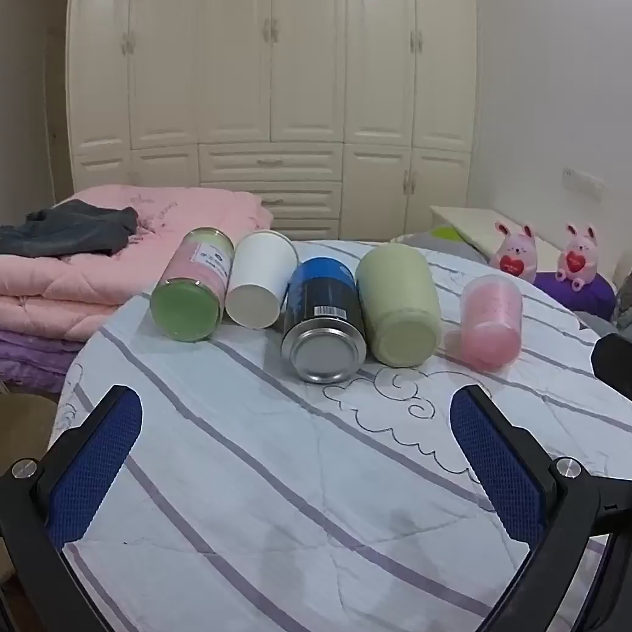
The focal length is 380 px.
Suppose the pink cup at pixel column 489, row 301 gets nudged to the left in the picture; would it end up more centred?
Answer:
yes
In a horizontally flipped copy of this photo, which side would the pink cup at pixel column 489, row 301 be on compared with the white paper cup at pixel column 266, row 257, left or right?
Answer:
left
